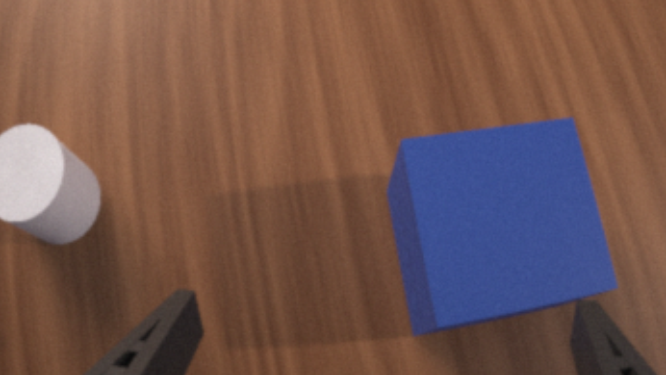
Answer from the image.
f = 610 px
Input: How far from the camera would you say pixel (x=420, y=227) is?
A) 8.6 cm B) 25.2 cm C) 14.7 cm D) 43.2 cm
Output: C
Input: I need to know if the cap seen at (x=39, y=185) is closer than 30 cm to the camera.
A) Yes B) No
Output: A
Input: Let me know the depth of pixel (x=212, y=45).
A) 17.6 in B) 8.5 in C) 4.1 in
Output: B
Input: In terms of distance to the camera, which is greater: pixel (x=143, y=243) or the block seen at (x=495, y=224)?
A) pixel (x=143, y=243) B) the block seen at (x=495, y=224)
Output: A
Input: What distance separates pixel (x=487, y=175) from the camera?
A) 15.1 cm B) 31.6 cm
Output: A
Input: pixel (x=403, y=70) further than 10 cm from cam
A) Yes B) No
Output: A
